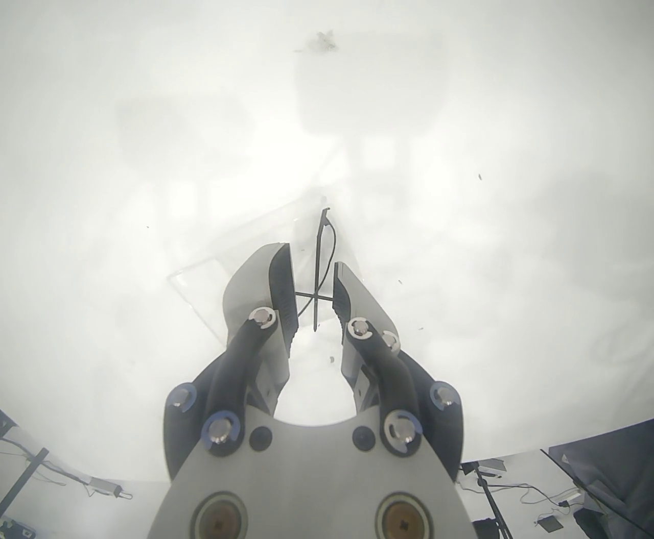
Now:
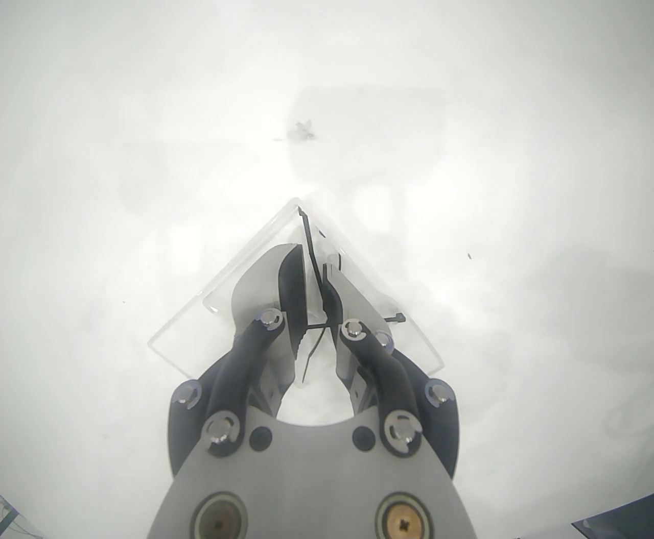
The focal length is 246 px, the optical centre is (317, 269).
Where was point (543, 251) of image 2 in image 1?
[547, 177]
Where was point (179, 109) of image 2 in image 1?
[197, 20]
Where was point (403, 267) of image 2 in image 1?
[415, 189]
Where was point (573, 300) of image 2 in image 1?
[571, 227]
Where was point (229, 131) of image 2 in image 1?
[247, 42]
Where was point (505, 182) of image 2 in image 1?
[517, 104]
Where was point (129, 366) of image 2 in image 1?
[151, 292]
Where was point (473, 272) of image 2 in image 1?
[480, 195]
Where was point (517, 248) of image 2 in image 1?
[524, 172]
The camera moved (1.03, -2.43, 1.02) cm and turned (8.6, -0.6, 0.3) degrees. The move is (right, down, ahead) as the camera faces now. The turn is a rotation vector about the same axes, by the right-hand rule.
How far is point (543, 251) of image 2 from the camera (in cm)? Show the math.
In image 1: (547, 177)
Lens distortion: too large to triangulate
Estimated depth ~ 12.9 cm
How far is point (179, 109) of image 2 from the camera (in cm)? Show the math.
In image 1: (197, 20)
Lens distortion: too large to triangulate
Estimated depth ~ 11.6 cm
